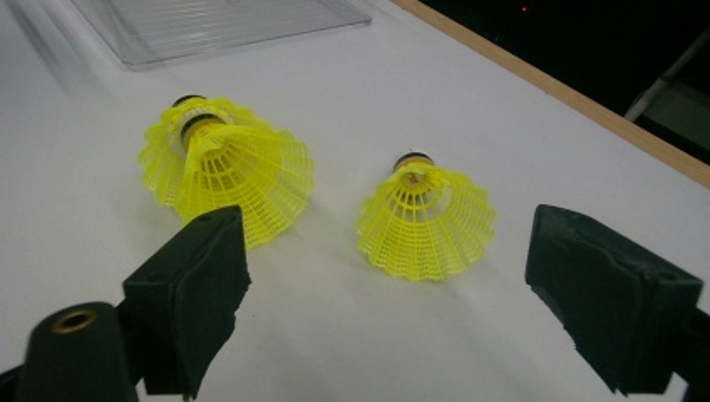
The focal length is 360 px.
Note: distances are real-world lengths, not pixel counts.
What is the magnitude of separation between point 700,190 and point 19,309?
0.45m

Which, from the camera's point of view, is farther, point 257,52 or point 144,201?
point 257,52

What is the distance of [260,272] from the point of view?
0.569ft

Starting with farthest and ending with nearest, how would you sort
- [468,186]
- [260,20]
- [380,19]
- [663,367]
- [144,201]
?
[380,19]
[260,20]
[144,201]
[468,186]
[663,367]

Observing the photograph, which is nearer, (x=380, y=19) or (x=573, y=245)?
(x=573, y=245)

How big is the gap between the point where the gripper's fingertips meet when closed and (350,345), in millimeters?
72

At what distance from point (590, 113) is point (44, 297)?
475 mm

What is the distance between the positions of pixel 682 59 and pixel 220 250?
66.67 inches

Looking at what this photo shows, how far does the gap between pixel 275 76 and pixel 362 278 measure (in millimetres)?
186

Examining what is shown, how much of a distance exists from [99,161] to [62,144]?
25 mm

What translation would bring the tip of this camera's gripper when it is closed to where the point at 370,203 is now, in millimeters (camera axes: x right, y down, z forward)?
(-1, -8, 58)

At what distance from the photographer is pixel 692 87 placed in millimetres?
1248

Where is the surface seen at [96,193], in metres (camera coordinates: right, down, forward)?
(-0.132, -0.005, 0.185)

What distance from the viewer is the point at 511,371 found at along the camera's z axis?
0.17 metres

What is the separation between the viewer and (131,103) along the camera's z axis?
0.773 ft

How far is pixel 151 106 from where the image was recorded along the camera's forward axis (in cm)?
23.7

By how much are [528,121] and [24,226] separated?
350mm

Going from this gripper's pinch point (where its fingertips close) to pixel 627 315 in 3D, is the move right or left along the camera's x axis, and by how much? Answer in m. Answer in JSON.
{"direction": "right", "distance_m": 0.041}

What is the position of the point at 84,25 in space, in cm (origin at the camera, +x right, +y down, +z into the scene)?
(-21.1, -13.8, 28.2)

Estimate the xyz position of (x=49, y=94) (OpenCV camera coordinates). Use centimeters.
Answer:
(-19.0, -6.7, 22.5)

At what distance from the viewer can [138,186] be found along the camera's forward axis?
0.19 meters

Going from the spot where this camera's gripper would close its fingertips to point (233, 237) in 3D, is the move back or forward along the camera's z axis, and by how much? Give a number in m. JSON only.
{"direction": "back", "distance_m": 0.027}

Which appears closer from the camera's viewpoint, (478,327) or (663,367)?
(663,367)

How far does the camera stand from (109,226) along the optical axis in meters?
0.17

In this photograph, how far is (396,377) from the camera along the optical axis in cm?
15.3

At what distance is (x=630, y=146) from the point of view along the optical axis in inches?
12.68

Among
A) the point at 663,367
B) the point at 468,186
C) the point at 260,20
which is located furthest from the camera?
the point at 260,20
